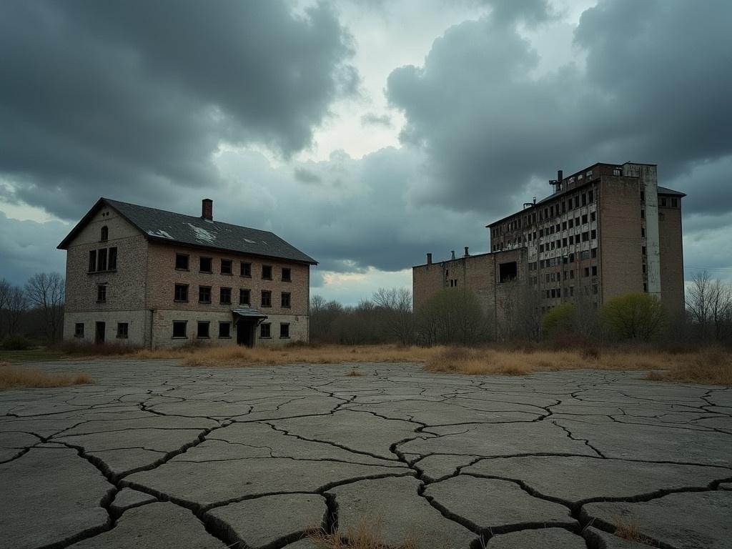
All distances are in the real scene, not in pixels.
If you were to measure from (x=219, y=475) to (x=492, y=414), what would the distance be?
4.14m

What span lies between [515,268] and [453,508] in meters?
59.9

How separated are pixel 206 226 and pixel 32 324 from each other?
186 ft

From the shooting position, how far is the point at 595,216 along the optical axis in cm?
5234

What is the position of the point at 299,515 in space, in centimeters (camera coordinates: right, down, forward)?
(-41, 149, 289)

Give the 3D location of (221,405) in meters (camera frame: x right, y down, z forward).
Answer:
(-2.29, 2.08, 7.38)

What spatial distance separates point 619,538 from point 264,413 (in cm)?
493

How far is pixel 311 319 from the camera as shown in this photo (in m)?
65.4

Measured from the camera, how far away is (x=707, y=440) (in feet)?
16.6

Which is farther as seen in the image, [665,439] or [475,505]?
[665,439]

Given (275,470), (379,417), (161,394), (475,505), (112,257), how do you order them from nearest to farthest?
(475,505) → (275,470) → (379,417) → (161,394) → (112,257)

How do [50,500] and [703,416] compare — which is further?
[703,416]

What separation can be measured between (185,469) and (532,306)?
50272 mm

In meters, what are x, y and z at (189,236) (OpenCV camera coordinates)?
(-12.41, -2.69, 32.81)

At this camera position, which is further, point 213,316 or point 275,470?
point 213,316

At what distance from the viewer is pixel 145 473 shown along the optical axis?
3.78 meters

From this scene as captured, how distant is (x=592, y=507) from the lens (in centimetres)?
302

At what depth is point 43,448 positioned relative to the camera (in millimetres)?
4684

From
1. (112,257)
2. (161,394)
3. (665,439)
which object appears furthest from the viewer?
(112,257)

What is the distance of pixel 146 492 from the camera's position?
3363 mm

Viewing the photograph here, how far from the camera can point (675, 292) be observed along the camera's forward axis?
57.3m

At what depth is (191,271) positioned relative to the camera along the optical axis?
31953 millimetres

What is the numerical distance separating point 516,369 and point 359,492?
11.5m
